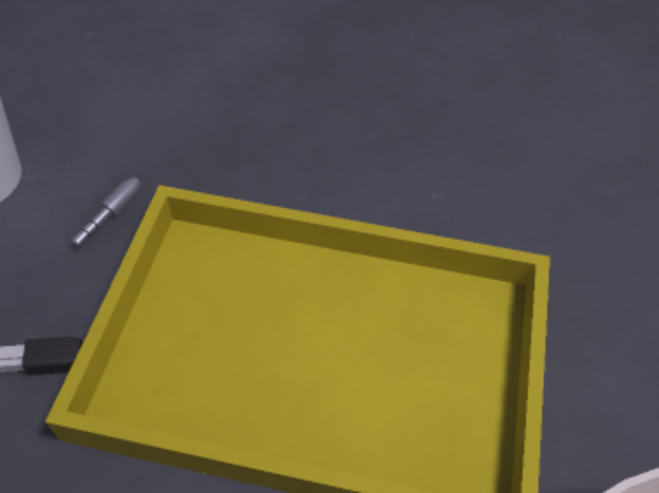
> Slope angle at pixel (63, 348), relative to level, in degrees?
3°
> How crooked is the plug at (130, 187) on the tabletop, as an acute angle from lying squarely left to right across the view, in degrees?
61°
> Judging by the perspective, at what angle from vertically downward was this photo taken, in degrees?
38°
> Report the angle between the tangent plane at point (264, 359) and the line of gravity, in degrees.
90°
